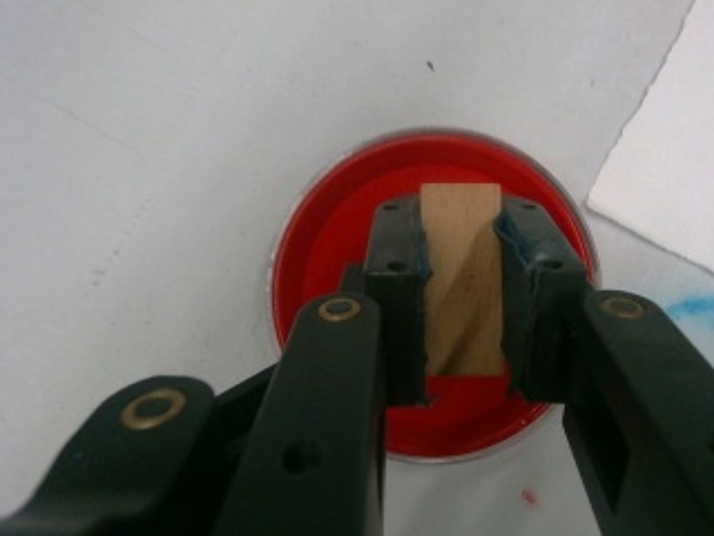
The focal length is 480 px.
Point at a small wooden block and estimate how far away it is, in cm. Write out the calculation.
Position in the image: (465, 237)
Edge pixels: (461, 183), (464, 375)
Size in pixels = sqrt((464 - 461)^2 + (375 - 183)^2) = 192 px
Actual size ≈ 3.9 cm
Distance from the camera = focal length * actual size / size in pixels = 480 * 3.9 / 192 = 9.8 cm
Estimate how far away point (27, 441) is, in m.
0.13
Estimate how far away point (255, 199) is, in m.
0.13
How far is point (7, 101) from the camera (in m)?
0.14
